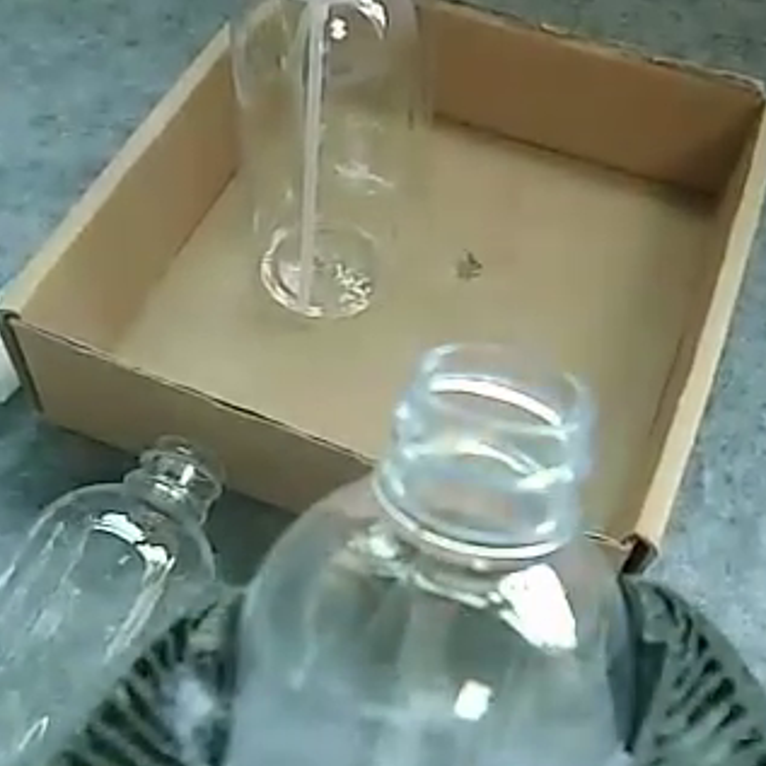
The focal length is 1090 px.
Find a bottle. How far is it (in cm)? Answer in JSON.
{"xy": [325, 30], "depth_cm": 22.9}
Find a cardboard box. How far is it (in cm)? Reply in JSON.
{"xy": [588, 230], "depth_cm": 32.4}
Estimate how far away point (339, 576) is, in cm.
11.1
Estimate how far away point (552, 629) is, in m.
0.109
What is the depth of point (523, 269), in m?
0.313
